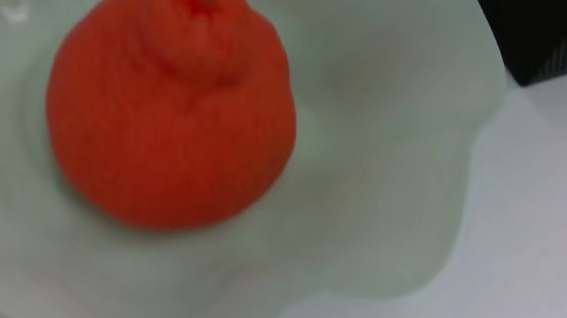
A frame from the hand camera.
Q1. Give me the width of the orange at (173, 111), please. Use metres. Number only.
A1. 0.08

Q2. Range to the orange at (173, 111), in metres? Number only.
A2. 0.21

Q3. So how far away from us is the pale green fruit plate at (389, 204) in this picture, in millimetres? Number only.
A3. 230

